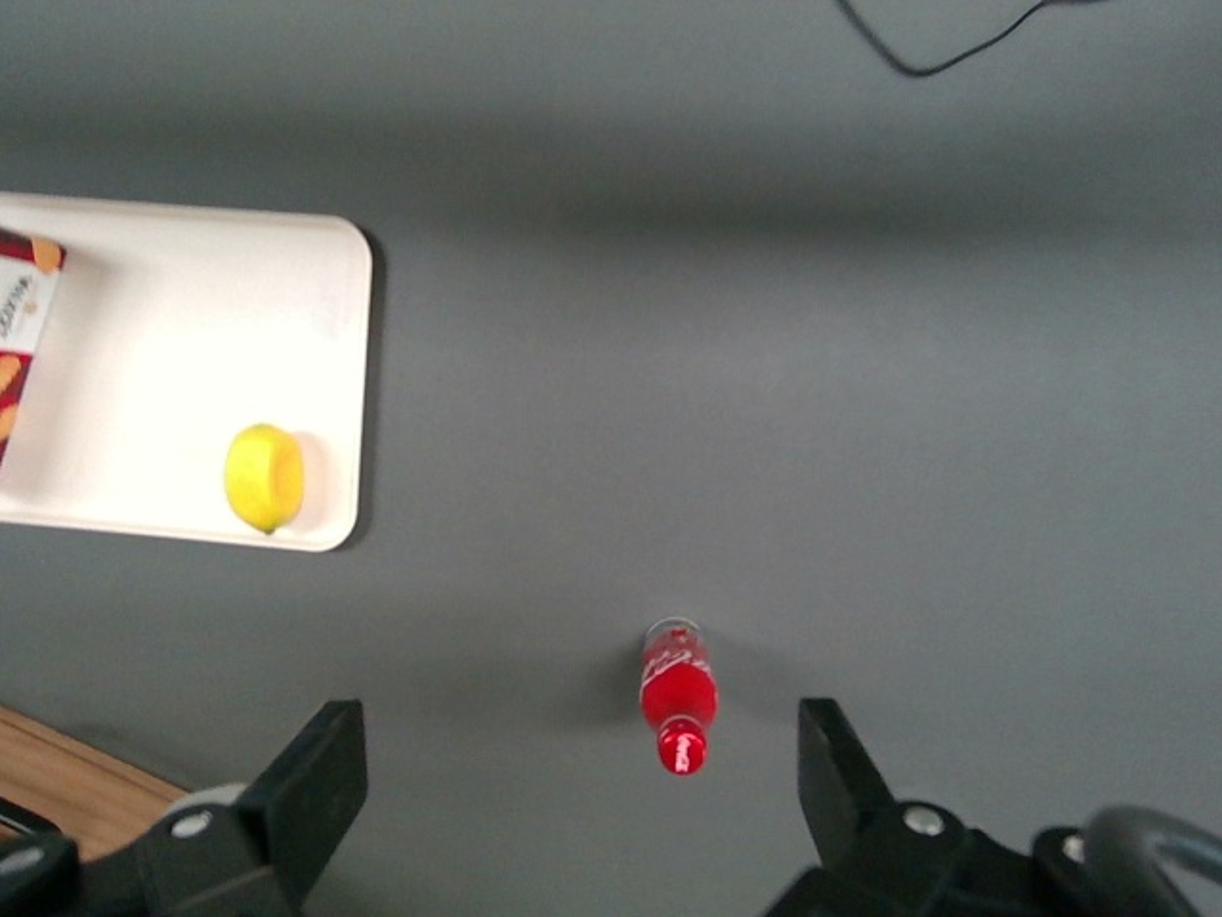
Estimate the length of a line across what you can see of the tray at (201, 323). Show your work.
Physical span ~ 28.0 cm
Edge pixels: (34, 363), (364, 386)
Span in pixels = sqrt((364 - 34)**2 + (386 - 363)**2) = 331 px
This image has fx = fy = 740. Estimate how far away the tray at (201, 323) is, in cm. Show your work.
Distance = focal length * physical span / span in pixels = 740 * 28.0 / 331 = 62.6 cm
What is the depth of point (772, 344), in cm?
58.1
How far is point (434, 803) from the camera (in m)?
0.606
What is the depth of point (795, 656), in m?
0.589
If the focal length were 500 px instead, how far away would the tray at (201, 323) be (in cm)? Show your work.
Distance = focal length * physical span / span in pixels = 500 * 28.0 / 331 = 42.3 cm
